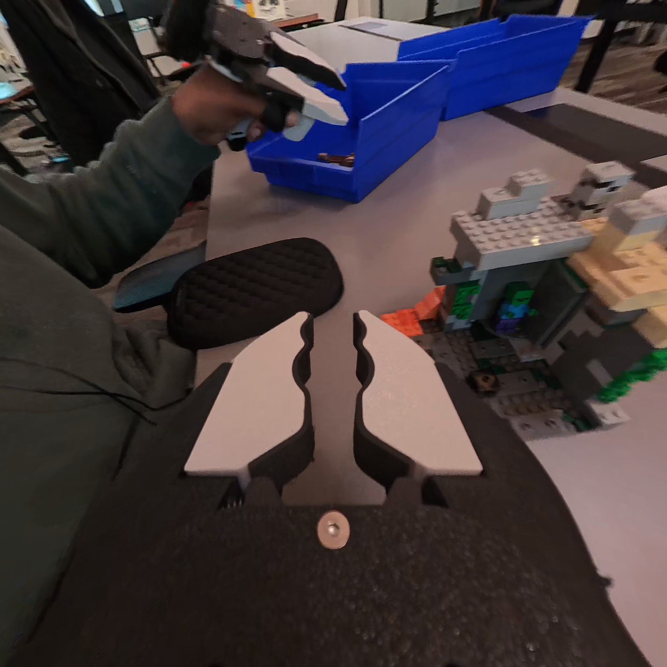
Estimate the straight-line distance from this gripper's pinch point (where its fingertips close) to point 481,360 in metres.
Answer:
0.142

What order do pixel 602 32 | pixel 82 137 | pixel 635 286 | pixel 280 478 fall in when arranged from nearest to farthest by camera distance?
pixel 280 478 < pixel 635 286 < pixel 82 137 < pixel 602 32

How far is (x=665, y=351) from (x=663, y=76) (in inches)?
167.78

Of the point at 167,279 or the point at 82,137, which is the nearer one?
the point at 167,279

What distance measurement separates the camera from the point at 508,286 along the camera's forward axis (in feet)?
0.684

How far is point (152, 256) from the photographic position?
5.714 feet

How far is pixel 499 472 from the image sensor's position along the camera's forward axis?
0.062 m

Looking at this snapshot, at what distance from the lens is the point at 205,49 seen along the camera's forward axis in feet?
0.871

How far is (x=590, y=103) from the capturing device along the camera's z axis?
529mm

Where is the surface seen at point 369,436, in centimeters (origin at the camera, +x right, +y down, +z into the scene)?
(0.9, 2.6, 7.0)

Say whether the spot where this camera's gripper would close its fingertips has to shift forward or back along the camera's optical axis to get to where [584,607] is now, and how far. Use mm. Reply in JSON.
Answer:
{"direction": "back", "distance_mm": 100}

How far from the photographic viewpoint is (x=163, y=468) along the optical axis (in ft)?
0.206

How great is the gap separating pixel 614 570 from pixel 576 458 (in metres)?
0.055

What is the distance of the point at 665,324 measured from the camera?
0.133m

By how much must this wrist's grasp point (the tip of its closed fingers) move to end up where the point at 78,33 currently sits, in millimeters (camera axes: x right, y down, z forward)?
(-873, -1017, 813)

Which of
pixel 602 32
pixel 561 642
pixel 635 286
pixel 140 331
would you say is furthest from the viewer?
pixel 602 32

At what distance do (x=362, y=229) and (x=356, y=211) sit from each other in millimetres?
46

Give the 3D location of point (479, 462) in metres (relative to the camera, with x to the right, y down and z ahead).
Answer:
(0.034, 0.030, 0.064)

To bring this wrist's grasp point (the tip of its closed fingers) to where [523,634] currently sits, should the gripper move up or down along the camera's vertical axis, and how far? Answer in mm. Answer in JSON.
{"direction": "down", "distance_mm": 51}

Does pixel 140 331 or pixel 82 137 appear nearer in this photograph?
pixel 140 331

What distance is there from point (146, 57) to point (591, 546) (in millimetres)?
7487

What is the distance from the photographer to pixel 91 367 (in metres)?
0.190

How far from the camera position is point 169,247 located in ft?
5.869

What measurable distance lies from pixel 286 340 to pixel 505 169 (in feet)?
1.586

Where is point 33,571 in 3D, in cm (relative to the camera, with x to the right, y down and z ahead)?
(-13.6, 10.8, 12.7)

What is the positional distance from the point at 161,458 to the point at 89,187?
427 mm
